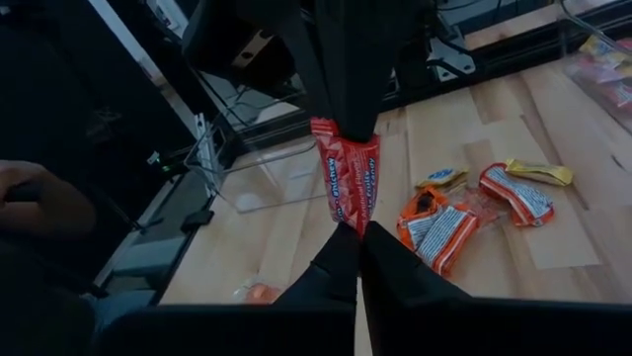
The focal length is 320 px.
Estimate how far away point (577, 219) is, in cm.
26.6
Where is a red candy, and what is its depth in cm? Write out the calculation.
Location: (350, 158)
Edge pixels: (324, 177), (377, 177)
Span in pixels = 377 - 324 = 53 px
Physical span ≈ 1.7 cm
Depth = focal length · physical span / span in pixels = 320 · 1.7 / 53 = 10.3 cm
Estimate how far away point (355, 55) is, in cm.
10.6
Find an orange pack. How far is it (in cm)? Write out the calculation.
Location: (531, 204)
Edge pixels: (487, 167), (543, 223)
Span in pixels = √((543 - 487)² + (223 - 167)²) = 79 px
Physical span ≈ 7.2 cm
Depth = focal length · physical span / span in pixels = 320 · 7.2 / 79 = 29.2 cm
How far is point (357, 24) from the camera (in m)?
0.107
